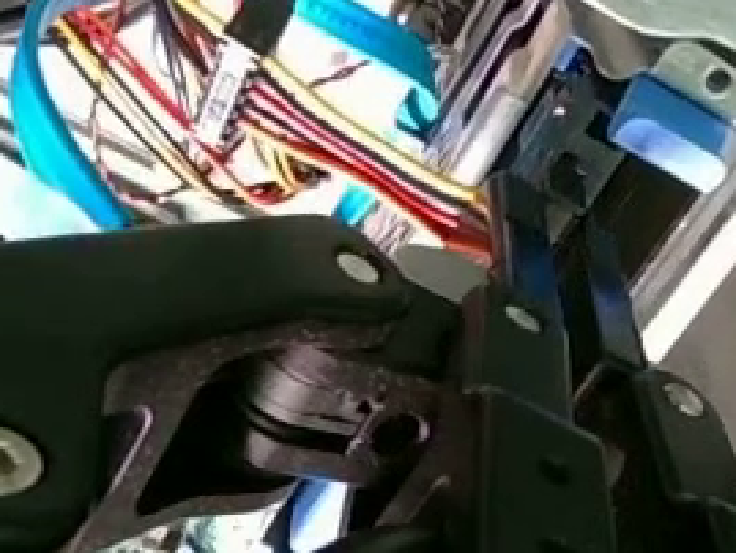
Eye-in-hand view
Which of point (x=176, y=401) and the disk at (x=660, y=124) is at the greater distance from the camera? Tell me briefly.
The disk at (x=660, y=124), by depth.
Which of point (x=233, y=526) and point (x=198, y=231) is at the greater distance from the camera? Tell me briefly.
Point (x=233, y=526), by depth.
Which of point (x=121, y=12) and point (x=630, y=242) is at the greater distance from the camera? Tell me briefly.
Point (x=121, y=12), by depth.
Which of point (x=461, y=485) and point (x=450, y=217) is at the greater distance from the camera? Tell me briefly.
Point (x=450, y=217), by depth.
